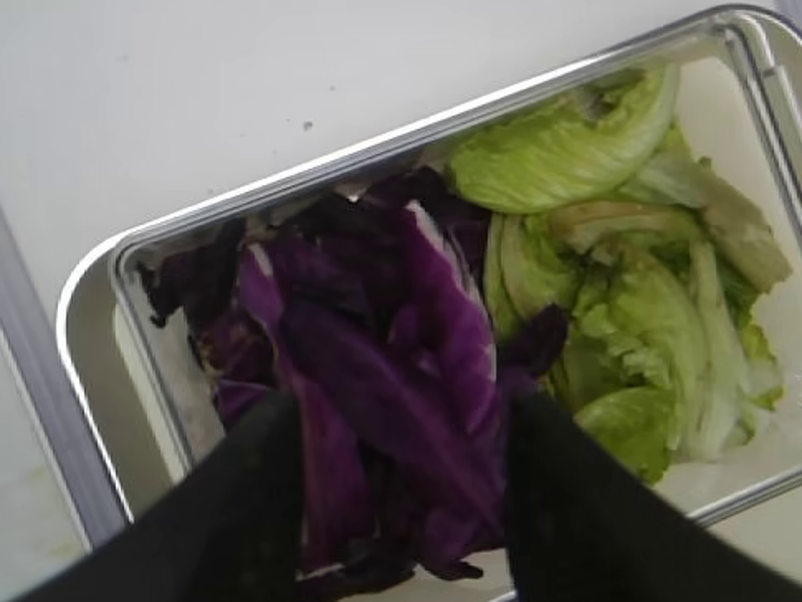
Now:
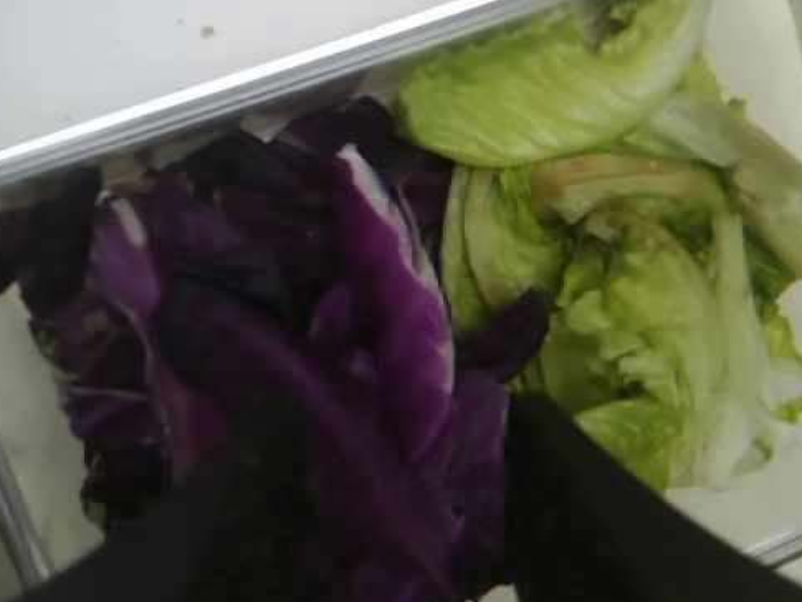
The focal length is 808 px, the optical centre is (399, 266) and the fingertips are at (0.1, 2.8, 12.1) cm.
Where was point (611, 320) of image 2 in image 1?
[615, 326]
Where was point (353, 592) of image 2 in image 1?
[426, 536]
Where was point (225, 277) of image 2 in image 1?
[327, 298]
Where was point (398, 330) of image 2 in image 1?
[453, 336]
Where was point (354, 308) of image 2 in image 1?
[420, 320]
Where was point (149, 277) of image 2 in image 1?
[275, 298]
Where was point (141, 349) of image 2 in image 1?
[270, 350]
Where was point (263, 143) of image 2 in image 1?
[351, 202]
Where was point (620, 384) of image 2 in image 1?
[626, 376]
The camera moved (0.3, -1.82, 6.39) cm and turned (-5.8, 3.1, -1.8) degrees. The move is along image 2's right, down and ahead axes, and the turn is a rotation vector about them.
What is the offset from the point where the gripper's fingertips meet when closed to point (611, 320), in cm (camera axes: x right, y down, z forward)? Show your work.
Same point in image 1: (615, 326)
Lens distortion: small
Corrected for the turn = (615, 326) rotated by (5.8, -3.1, 1.8) degrees = (568, 250)
Parallax in y = 250 - 320 = -70 px
Pixels from centre = 250 - 266 = -16 px
Depth = (focal length * move down - pixels from centre * move ahead) / parallax = (808 * (-1.82) - (-16) * 6.39) / (-70) = (-1470.56 - (-102.24)) / (-70) = -1368.32 / (-70) = 19.5 cm
Right of the camera = (x - centre x) * depth / focal length = (611 - 399) * 19.5 / 808 = 5.1 cm
Down from the camera = (y - centre y) * depth / focal length = (320 - 266) * 19.5 / 808 = 1.3 cm
Offset = (right, down, depth) - fingertips = (5.1, 1.3, 19.5) - (0.1, 2.8, 12.1) = (5.0, -1.5, 7.4) cm
Between the fingers? no
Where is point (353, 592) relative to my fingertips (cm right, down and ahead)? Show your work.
Same point in image 1: (426, 536)
Lens distortion: small
Corrected for the turn = (426, 536) rotated by (5.8, -3.1, 1.8) degrees = (375, 448)
Parallax in y = 448 - 592 = -144 px
Pixels from centre = 448 - 266 = 182 px
Depth = (focal length * move down - pixels from centre * move ahead) / parallax = (808 * (-1.82) - 182 * 6.39) / (-144) = (-1470.56 - 1162.98) / (-144) = -2633.54 / (-144) = 18.3 cm
Right of the camera = (x - centre x) * depth / focal length = (353 - 399) * 18.3 / 808 = -1.0 cm
Down from the camera = (y - centre y) * depth / focal length = (592 - 266) * 18.3 / 808 = 7.4 cm
Offset = (right, down, depth) - fingertips = (-1.0, 7.4, 18.3) - (0.1, 2.8, 12.1) = (-1.1, 4.6, 6.2) cm
Between the fingers? no
